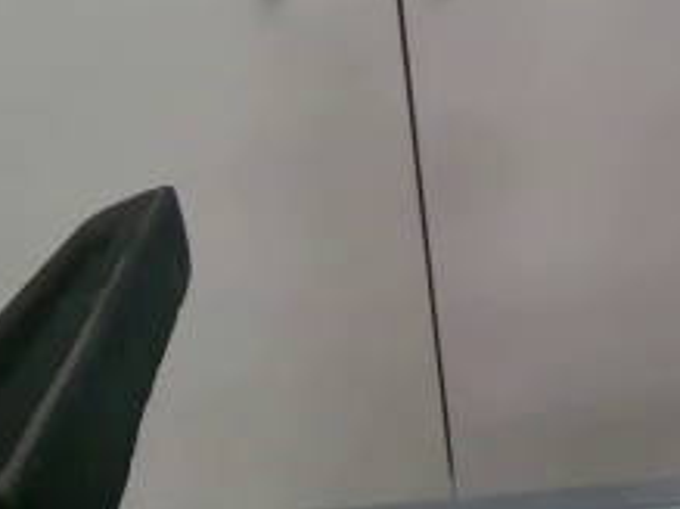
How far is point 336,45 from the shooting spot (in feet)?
1.672

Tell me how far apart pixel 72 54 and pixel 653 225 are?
334 millimetres

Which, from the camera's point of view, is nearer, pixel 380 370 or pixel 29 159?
pixel 29 159

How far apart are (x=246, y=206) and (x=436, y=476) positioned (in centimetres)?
29.0

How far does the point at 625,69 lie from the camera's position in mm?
515

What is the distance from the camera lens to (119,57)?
517 mm

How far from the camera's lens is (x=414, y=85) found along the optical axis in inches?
20.68

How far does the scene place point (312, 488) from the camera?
2.493ft

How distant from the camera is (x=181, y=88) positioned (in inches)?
20.83

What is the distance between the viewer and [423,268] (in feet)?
2.003

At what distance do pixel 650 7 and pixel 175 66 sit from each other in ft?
0.787

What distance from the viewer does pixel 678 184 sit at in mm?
566

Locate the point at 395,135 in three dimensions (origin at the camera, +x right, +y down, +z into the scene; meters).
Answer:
(0.032, -0.064, 0.546)

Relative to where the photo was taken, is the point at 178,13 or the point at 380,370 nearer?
the point at 178,13

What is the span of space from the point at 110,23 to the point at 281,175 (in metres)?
0.119

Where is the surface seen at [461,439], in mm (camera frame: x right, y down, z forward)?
(90, 134, 725)

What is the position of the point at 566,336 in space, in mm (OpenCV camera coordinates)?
(151, 54, 651)

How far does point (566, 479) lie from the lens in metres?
0.761

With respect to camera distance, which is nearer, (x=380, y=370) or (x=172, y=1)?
(x=172, y=1)

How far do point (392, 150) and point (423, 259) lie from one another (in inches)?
3.28

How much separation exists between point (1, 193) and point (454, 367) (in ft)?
0.971
